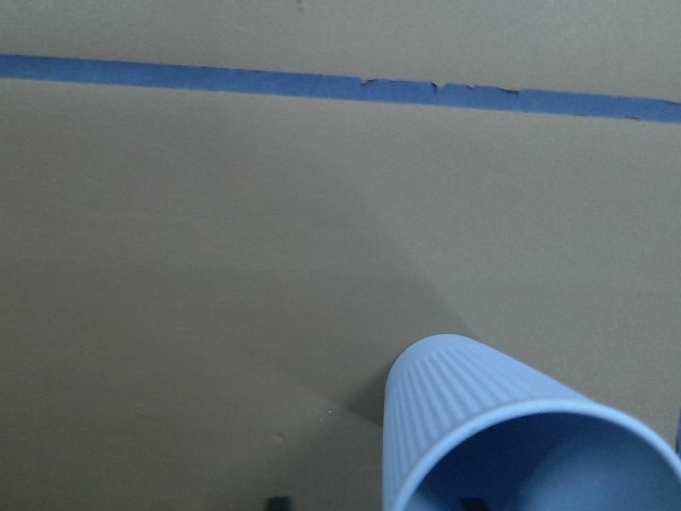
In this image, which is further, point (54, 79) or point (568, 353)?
point (568, 353)

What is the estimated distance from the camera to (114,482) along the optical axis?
231mm

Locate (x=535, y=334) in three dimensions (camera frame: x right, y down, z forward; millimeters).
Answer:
(90, 35, 229)

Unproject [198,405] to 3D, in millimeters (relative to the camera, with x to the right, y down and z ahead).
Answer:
(-66, 68, 228)

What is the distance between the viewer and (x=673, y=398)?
234 millimetres

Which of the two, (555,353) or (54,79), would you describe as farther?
(555,353)

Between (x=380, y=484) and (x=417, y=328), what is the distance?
7.8 cm

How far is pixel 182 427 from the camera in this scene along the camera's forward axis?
229 millimetres

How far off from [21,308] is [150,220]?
71 mm

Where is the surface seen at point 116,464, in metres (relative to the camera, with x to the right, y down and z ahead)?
(-0.105, 0.096, 0.230)

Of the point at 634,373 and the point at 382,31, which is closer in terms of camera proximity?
the point at 382,31

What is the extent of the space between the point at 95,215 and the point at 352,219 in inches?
4.45

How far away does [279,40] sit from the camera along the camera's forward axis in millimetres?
211

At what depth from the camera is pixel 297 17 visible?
210mm

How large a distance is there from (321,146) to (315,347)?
90 mm

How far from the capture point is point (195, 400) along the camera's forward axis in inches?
8.97

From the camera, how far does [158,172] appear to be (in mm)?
215

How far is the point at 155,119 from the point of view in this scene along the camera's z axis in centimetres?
21.3

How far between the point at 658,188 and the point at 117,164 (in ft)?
0.788

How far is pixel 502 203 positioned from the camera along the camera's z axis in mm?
221

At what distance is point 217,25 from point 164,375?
0.156m
